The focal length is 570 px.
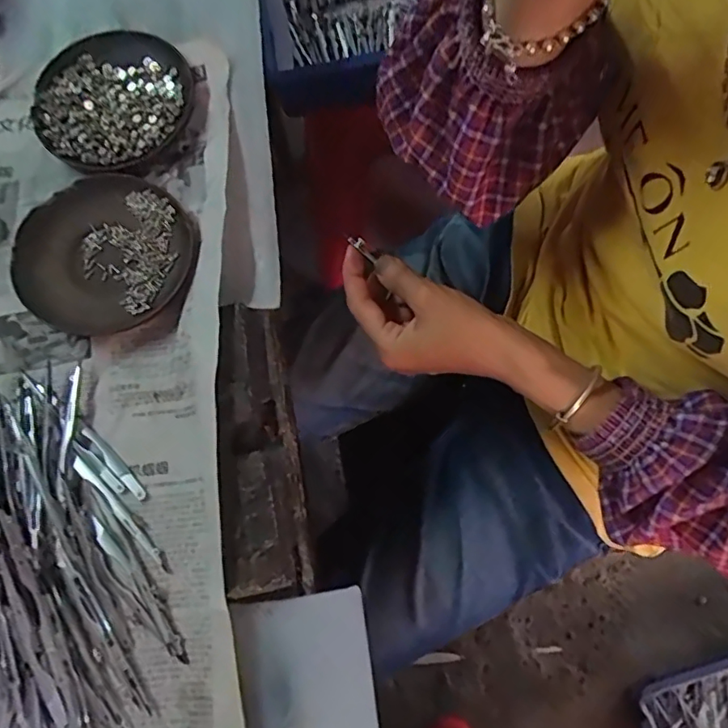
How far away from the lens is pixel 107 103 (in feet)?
1.379

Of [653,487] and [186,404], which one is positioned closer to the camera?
[653,487]

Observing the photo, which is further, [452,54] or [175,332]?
[175,332]

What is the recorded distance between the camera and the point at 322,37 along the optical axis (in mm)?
623

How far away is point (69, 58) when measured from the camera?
42.3 centimetres

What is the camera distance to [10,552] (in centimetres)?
32.3

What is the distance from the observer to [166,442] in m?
0.359

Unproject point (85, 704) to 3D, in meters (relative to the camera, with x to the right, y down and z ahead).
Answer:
(-0.154, 0.188, 0.313)

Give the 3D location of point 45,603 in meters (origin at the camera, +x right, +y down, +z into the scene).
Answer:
(-0.181, 0.136, 0.324)

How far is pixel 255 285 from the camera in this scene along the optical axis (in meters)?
0.396

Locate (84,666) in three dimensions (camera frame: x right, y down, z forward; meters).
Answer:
(-0.159, 0.172, 0.323)

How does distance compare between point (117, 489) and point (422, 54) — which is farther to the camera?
point (117, 489)

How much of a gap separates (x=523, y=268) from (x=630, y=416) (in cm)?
16.2

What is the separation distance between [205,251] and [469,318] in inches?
7.11

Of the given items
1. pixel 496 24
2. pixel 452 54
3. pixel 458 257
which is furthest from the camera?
pixel 458 257

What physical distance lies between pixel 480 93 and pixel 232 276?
0.195 metres

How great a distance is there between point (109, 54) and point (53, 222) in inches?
5.47

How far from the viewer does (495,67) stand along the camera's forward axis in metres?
0.249

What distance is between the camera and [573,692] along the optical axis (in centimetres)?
86.7

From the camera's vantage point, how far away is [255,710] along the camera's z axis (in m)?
0.314

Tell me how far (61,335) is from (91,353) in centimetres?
2.6

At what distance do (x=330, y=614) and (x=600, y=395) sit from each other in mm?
209

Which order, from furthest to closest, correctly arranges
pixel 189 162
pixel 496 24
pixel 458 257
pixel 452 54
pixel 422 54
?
pixel 458 257
pixel 189 162
pixel 422 54
pixel 452 54
pixel 496 24
